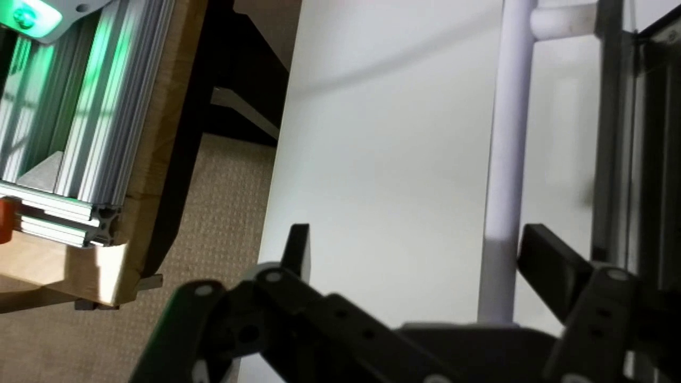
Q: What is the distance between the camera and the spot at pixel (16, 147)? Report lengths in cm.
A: About 33.9 cm
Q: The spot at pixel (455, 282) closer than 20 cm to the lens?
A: No
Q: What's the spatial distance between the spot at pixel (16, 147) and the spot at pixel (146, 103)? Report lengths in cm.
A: About 11.2 cm
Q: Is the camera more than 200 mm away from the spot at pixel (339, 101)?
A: Yes
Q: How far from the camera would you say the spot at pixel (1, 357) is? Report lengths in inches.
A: About 50.8 in
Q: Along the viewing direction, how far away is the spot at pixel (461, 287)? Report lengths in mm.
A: About 312 mm
